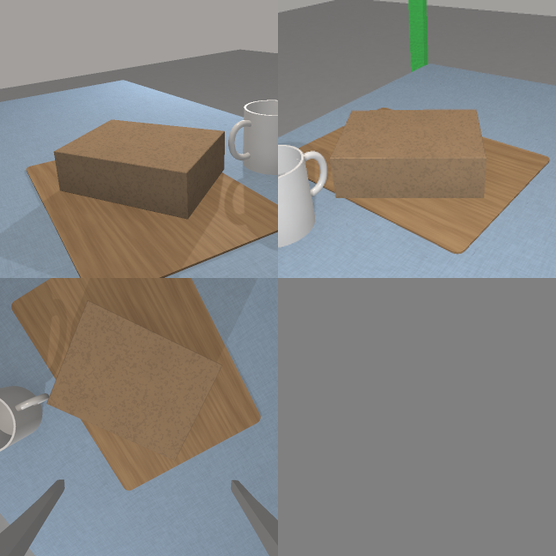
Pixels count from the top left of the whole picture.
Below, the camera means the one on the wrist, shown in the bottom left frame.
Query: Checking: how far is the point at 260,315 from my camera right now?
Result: 44.8 cm
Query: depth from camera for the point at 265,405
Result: 47.4 cm
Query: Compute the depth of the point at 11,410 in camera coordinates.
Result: 40.3 cm
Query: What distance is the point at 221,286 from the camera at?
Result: 44.3 cm
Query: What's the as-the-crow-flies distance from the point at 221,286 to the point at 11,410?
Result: 36.3 cm
